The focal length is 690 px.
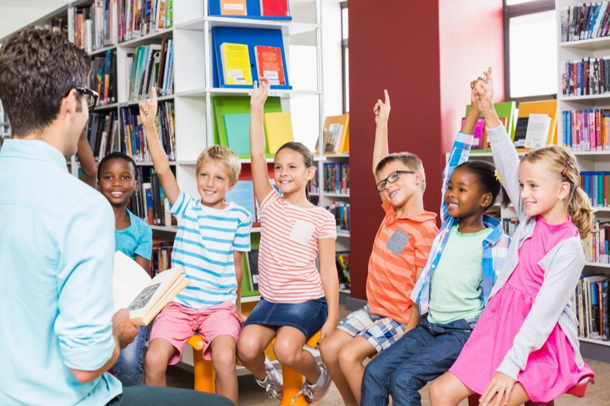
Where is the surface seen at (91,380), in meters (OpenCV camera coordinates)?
(-0.40, 0.33, 1.27)

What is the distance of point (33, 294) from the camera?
1.26 m

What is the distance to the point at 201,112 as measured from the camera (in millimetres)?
3441

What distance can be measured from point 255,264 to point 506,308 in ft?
5.19

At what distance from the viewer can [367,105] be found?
5.32 m

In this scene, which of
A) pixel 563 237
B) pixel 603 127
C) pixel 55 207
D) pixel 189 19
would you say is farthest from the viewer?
pixel 603 127

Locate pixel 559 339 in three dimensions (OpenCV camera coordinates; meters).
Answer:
(0.75, 0.40, 2.01)

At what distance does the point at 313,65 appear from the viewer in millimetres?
8219

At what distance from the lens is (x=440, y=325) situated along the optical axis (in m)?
2.33

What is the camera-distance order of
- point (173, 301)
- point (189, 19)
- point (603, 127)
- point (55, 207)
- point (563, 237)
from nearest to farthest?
point (55, 207)
point (563, 237)
point (173, 301)
point (189, 19)
point (603, 127)

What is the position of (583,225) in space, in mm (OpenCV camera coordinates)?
(855, 70, 2104)

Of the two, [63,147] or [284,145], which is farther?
[284,145]

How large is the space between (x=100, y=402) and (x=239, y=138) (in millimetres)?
2111

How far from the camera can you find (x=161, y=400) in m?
1.54

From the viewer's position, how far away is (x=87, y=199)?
126 centimetres

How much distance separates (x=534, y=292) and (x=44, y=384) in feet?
4.63

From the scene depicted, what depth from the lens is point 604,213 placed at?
13.9 ft

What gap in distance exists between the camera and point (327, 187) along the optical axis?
6.36 metres

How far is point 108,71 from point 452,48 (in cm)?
234

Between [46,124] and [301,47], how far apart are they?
7.11 metres

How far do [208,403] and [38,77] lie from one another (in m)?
0.81

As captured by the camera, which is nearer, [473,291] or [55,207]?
[55,207]

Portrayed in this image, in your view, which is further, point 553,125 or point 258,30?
point 553,125
